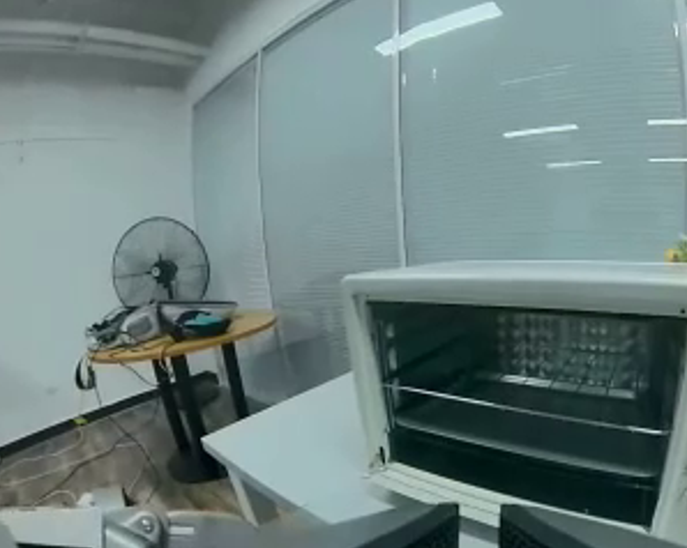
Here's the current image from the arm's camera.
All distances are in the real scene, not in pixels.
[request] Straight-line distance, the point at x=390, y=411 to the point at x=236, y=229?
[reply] 2.37 meters.
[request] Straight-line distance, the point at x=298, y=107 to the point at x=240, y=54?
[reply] 0.93 meters.
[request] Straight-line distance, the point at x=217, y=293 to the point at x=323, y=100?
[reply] 1.76 meters.
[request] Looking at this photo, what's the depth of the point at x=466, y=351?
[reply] 0.53 meters.
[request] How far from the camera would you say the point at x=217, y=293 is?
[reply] 2.95 meters.
